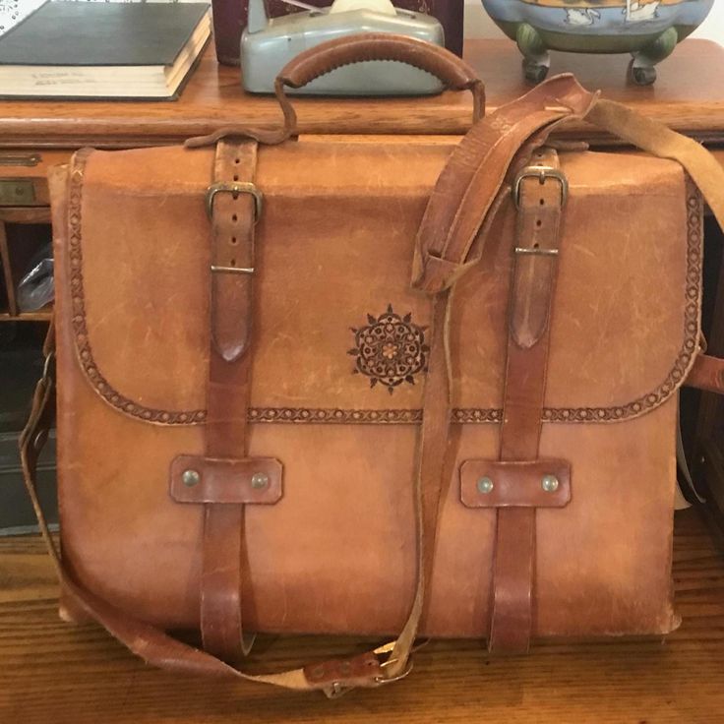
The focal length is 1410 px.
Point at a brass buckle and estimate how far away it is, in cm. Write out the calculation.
Location: (237, 191)
Opposite edges: (207, 193), (263, 198)
Span in pixels = √((263 - 207)² + (198 - 193)²) = 56 px
Real span ≈ 3.6 cm
Depth = focal length × real span / span in pixels = 1410 × 3.6 / 56 = 90.6 cm
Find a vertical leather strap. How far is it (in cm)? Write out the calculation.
Location: (228, 392)
Opposite edges: (220, 656), (240, 141)
Span in pixels = √((240 - 220)² + (656 - 141)²) = 515 px
Real span ≈ 33.6 cm
Depth = focal length × real span / span in pixels = 1410 × 33.6 / 515 = 92.0 cm
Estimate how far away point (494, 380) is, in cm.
92.9
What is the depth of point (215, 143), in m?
0.930
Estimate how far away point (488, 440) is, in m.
0.937
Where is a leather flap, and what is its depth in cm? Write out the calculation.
Location: (366, 284)
Opposite edges: (61, 279), (695, 294)
Span in pixels = √((695 - 61)² + (294 - 279)²) = 634 px
Real span ≈ 41.3 cm
Depth = focal length × real span / span in pixels = 1410 × 41.3 / 634 = 91.9 cm
